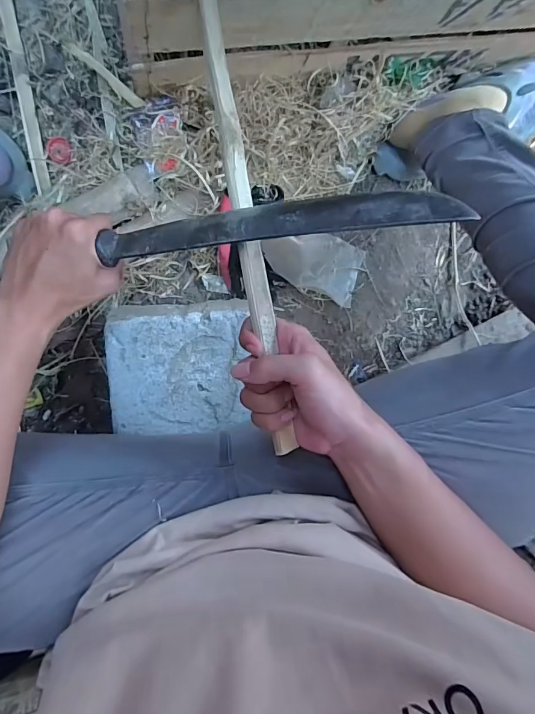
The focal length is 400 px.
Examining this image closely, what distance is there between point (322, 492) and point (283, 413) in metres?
0.082

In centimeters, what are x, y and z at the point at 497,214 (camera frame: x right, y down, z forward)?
(25.0, -16.0, 45.0)

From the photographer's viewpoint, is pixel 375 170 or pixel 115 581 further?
pixel 375 170

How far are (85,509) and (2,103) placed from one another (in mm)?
523

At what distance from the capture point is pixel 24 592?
12.79 inches

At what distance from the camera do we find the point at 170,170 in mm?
498

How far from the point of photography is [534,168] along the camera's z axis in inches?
17.69

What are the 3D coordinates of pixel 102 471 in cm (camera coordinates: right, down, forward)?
(-14.7, 9.8, 36.0)

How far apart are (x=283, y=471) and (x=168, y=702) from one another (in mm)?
176

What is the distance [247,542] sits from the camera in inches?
13.08

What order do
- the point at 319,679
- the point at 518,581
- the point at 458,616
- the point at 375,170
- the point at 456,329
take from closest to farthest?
the point at 319,679, the point at 458,616, the point at 518,581, the point at 375,170, the point at 456,329

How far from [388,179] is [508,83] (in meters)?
0.190

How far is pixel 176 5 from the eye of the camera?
1.061ft

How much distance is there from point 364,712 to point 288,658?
0.042 metres

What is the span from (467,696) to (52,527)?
0.283 meters

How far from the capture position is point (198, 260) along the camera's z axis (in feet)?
1.819

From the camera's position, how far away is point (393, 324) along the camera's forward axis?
2.187 ft

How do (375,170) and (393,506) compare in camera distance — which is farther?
(375,170)

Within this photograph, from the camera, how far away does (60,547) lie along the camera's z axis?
0.325 m

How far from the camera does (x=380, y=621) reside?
256 mm

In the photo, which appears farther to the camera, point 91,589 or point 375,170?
point 375,170

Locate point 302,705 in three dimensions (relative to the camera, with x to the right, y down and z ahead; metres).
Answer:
(0.015, 0.168, 0.225)

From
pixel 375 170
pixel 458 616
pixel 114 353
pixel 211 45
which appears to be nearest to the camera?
pixel 458 616
